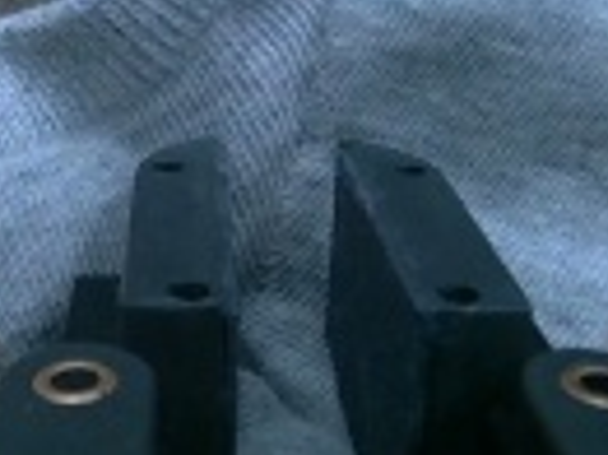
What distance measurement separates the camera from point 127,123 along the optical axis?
9.1cm

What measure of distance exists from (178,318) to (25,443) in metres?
0.014

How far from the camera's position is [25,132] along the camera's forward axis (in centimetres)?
8.7

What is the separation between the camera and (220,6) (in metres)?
0.100

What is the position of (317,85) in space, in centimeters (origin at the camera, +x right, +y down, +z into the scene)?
(0.1, -1.3, 9.6)

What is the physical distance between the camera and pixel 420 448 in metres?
0.074

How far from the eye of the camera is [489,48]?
0.100 metres

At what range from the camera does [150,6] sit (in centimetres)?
9.7

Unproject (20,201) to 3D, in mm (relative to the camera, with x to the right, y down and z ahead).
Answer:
(-25, -2, 86)

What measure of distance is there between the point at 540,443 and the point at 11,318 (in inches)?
1.73

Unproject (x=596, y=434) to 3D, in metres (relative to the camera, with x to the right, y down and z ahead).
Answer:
(0.017, 0.012, 0.063)

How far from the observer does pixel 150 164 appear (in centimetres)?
8.5

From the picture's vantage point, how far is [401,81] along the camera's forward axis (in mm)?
96

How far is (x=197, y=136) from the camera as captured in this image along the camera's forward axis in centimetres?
9.3
